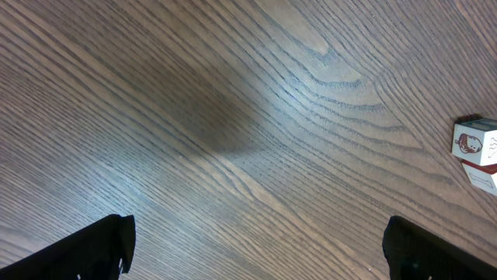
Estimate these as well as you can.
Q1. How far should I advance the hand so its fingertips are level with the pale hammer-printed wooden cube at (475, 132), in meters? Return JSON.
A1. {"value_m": 0.118}

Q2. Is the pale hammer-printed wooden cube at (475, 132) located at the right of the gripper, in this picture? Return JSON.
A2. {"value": true}

